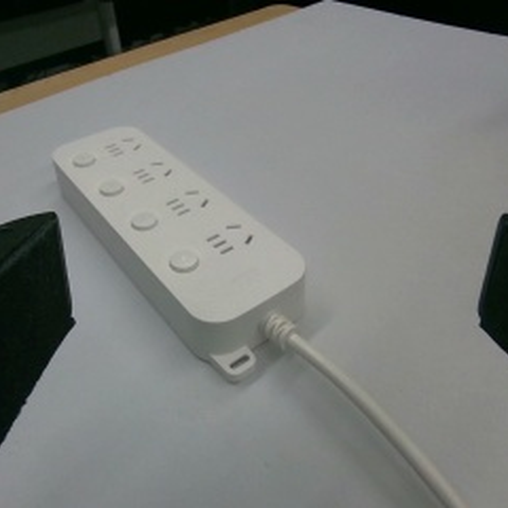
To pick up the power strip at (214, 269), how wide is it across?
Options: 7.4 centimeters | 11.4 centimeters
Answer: 7.4 centimeters
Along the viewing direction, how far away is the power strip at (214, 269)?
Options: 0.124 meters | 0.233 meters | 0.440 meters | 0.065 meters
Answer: 0.233 meters
